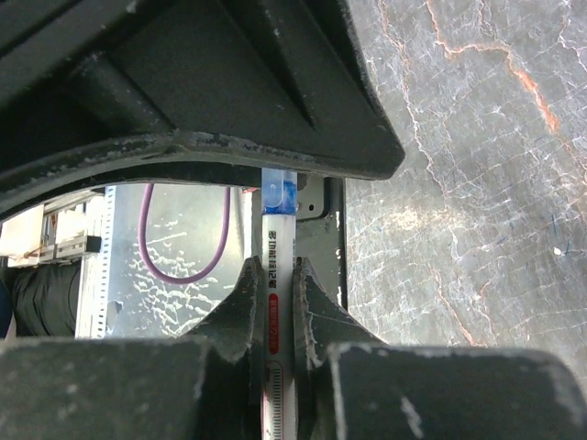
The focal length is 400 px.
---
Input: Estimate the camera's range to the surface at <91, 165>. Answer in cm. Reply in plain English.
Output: It's 6.6 centimetres away.
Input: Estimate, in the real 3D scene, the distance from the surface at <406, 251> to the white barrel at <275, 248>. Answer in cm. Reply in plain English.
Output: 21.5 centimetres
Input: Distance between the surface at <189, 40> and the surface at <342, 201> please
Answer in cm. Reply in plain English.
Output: Looks like 29.5 centimetres.
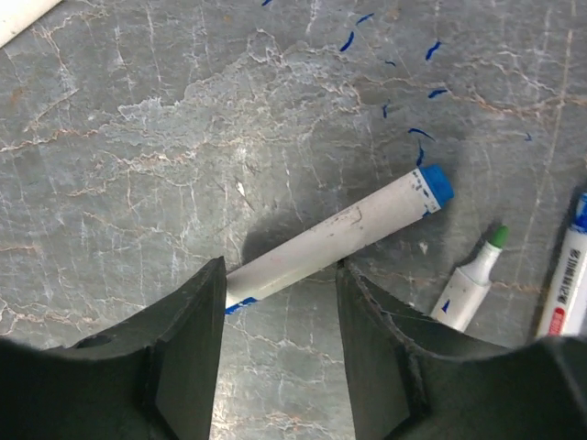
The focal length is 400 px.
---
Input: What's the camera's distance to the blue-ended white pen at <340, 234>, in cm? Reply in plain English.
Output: The blue-ended white pen at <340, 234> sits about 14.1 centimetres away.
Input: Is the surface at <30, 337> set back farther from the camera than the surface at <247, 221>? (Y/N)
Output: Y
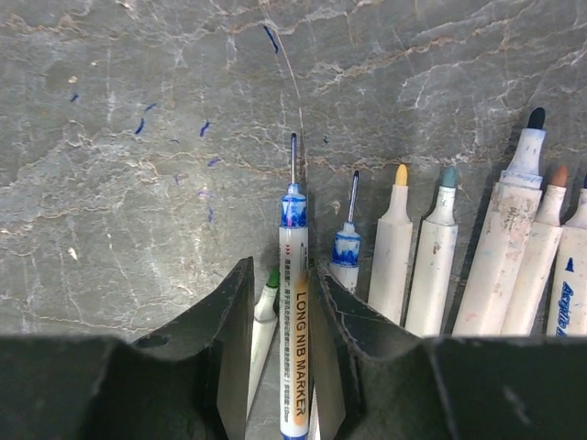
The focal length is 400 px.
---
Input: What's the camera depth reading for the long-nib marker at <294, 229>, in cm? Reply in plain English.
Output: 14.1 centimetres.
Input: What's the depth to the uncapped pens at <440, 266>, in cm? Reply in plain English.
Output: About 14.2 centimetres.
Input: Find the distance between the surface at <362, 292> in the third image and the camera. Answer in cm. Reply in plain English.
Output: Approximately 15.8 centimetres.
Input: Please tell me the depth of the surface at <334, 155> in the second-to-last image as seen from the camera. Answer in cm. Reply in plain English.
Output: 14.5 centimetres, roughly.
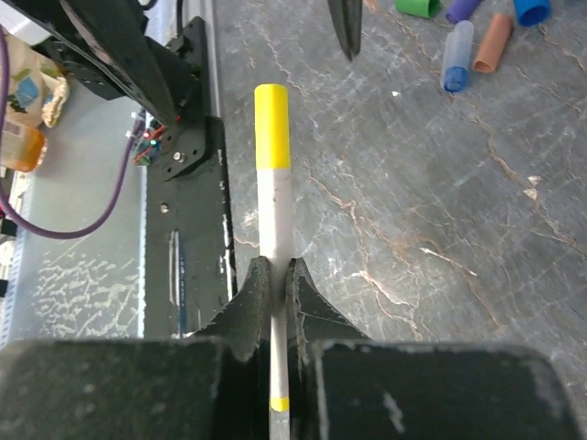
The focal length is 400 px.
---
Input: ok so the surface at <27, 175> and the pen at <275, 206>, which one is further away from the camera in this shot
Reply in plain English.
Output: That's the surface at <27, 175>.
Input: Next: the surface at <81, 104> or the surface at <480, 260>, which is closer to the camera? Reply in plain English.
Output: Should be the surface at <480, 260>.
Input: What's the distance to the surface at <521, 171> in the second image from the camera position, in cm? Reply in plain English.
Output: 13.2 centimetres or so.
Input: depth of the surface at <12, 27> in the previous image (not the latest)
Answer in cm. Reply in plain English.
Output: The camera is 16.3 centimetres from the surface at <12, 27> in the previous image (not the latest).
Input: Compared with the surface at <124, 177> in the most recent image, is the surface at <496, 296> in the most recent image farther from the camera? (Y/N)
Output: N
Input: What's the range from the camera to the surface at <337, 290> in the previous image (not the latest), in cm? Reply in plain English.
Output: It's roughly 10.7 centimetres from the lens.
